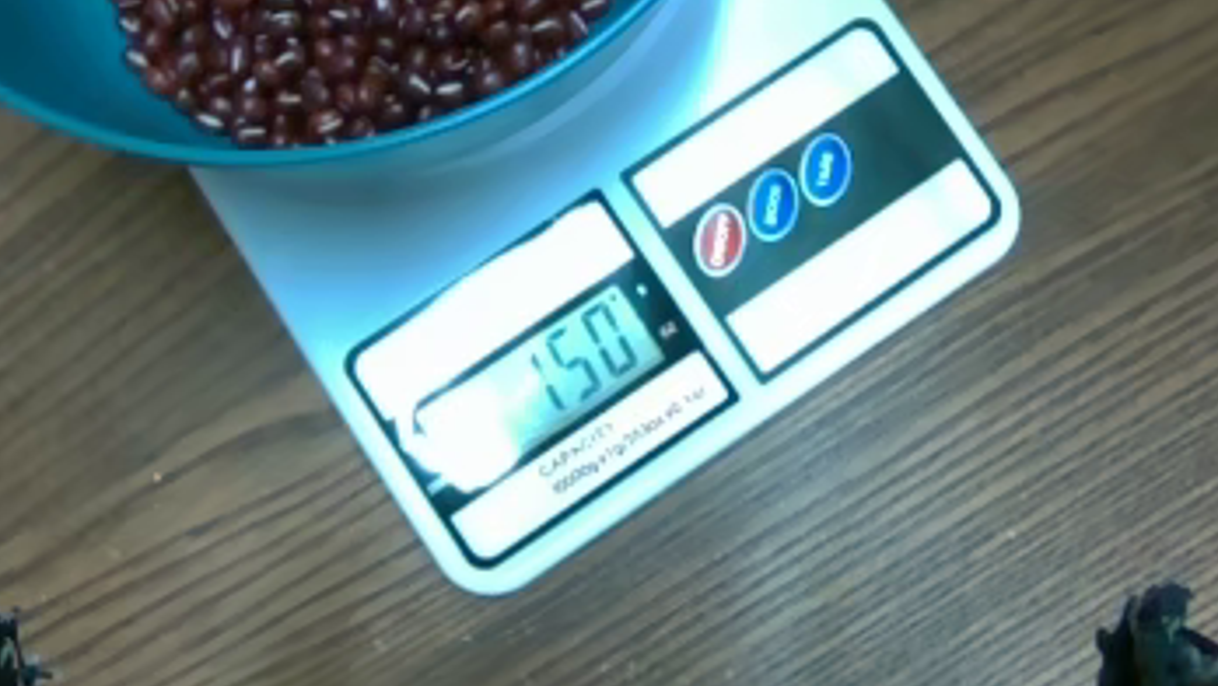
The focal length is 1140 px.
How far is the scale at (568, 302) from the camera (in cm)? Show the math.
True span ≈ 15.3 cm
Edges: (330, 398), (904, 29)
Apparent span = √((904 − 330)² + (398 − 29)²) = 682 px
Distance = focal length × true span / apparent span = 1140 × 15.3 / 682 = 25.6 cm
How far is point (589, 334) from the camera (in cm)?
24.9
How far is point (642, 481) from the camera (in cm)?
24.6
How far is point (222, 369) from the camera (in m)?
0.269
